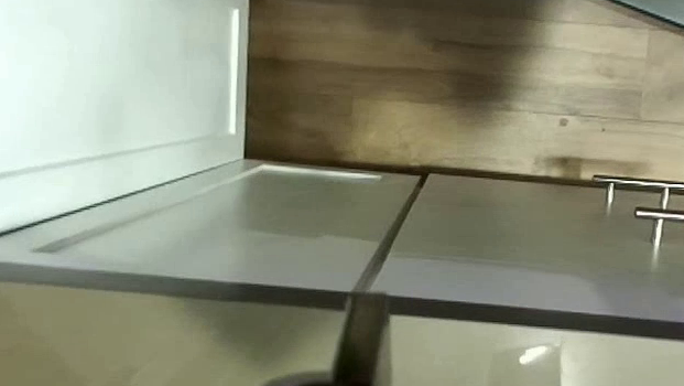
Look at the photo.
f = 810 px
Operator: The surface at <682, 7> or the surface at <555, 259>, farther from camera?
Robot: The surface at <682, 7>
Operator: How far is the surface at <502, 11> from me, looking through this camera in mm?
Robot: Roughly 1380 millimeters
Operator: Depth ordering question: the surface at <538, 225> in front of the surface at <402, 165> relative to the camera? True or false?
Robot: True
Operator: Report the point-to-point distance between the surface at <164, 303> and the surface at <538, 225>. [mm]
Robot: Roughly 478 millimeters
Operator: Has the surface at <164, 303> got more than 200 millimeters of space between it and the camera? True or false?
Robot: True
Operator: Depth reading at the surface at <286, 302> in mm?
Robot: Roughly 501 millimeters
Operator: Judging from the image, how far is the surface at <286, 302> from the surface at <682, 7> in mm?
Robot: Roughly 1032 millimeters
